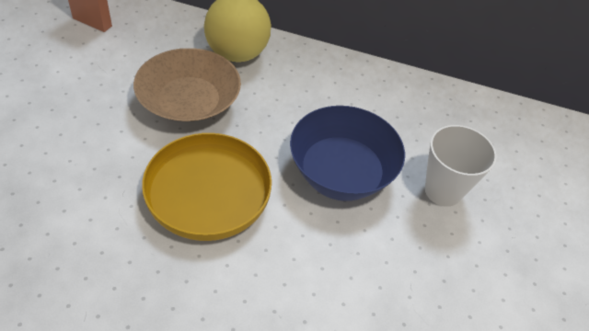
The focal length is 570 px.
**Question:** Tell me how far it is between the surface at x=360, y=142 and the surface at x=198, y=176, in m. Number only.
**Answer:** 0.15

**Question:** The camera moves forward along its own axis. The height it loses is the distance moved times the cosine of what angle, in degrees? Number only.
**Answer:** 39

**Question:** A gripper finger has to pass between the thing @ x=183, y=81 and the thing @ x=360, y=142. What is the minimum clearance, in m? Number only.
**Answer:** 0.06

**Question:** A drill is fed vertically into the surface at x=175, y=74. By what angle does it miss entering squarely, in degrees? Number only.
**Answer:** 42

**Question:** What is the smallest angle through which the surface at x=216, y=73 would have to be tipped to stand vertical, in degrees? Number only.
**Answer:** 45

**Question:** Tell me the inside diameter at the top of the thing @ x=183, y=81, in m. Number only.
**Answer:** 0.09

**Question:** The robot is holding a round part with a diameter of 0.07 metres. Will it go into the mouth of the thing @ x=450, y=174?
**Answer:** No

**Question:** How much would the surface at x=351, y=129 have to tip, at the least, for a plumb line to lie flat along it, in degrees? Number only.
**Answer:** 28

